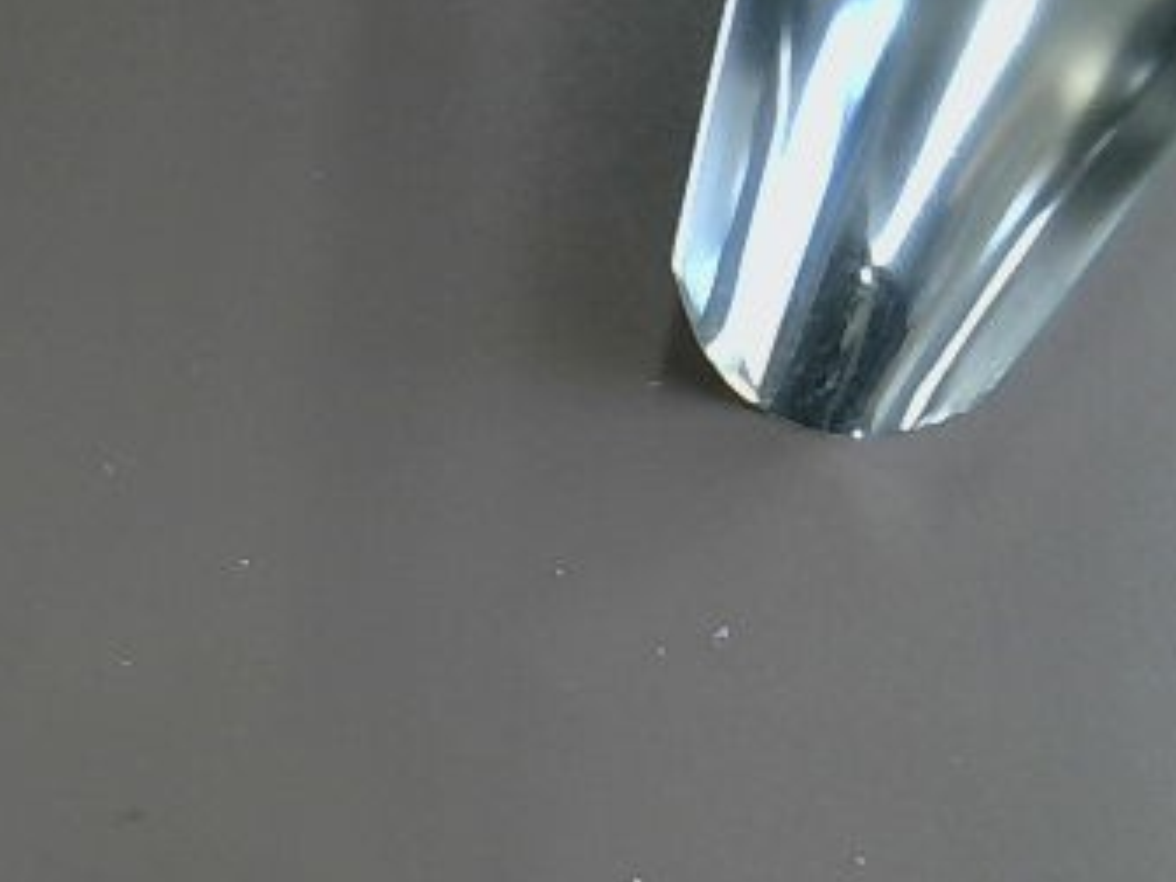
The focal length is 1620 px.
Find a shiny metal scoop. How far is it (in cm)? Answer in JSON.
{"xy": [964, 106], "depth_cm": 31.5}
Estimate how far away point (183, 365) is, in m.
0.347
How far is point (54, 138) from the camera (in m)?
0.354
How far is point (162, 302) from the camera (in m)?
0.348
